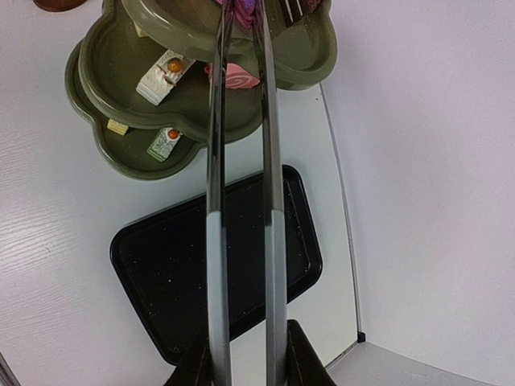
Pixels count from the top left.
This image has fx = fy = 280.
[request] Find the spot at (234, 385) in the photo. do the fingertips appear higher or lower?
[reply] Higher
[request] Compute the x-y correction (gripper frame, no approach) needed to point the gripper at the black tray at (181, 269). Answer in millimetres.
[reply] Left: 103 mm; down: 192 mm
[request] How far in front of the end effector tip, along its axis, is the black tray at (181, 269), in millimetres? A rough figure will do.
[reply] 247 mm
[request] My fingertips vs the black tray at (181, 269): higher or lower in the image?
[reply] Lower
